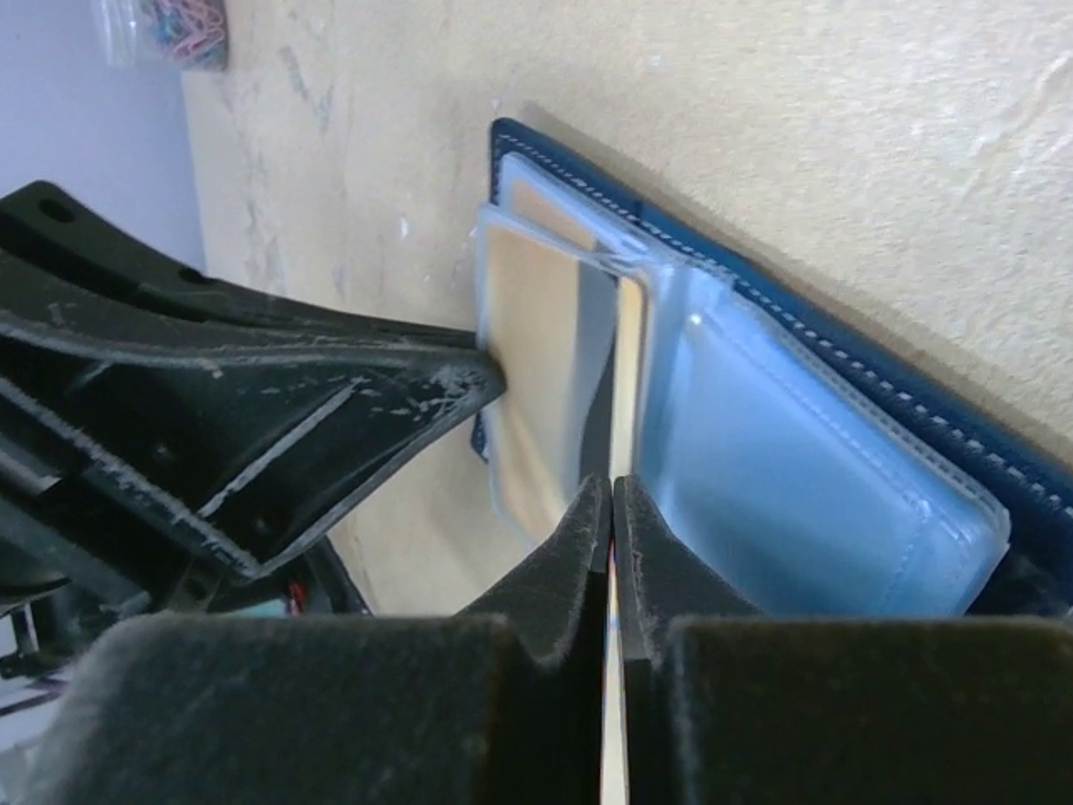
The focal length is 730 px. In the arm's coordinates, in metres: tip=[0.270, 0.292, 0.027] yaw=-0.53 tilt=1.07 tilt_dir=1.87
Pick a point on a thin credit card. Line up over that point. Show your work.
Thin credit card: pixel (629, 361)
Where the gripper would land: (678, 471)
Offset right in the picture ≈ 0.000 m
Offset up in the picture ≈ 0.026 m
Picture right, in the arm's axes = (cos(yaw), sin(yaw)) = (cos(-0.53), sin(-0.53)) = (0.863, -0.506)
Picture up, in the arm's axes = (-sin(yaw), cos(yaw)) = (0.506, 0.863)
Move = offset right × picture right + offset up × picture up = 0.000 × (0.863, -0.506) + 0.026 × (0.506, 0.863) = (0.013, 0.022) m
Target = tip + move = (0.270, 0.292) + (0.013, 0.022) = (0.283, 0.314) m
Length of the move = √(0.013² + 0.022²) = 0.026 m
Lined up to begin with (within 0.02 m)? 0.026 ≥ 0.02, so no
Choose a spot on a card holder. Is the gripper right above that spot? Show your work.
Card holder: pixel (969, 453)
Where the gripper would land: (678, 471)
Offset right in the picture ≈ 0.066 m
Offset up in the picture ≈ 0.021 m
Picture right, in the arm's axes = (cos(yaw), sin(yaw)) = (cos(-0.53), sin(-0.53)) = (0.863, -0.506)
Picture up, in the arm's axes = (-sin(yaw), cos(yaw)) = (0.506, 0.863)
Move = offset right × picture right + offset up × picture up = 0.066 × (0.863, -0.506) + 0.021 × (0.506, 0.863) = (0.068, -0.015) m
Target = tip + move = (0.270, 0.292) + (0.068, -0.015) = (0.338, 0.277) m
Length of the move = √(0.068² + (-0.015)²) = 0.070 m
Lined up (within 0.02 m)? 0.070 ≥ 0.02, so no
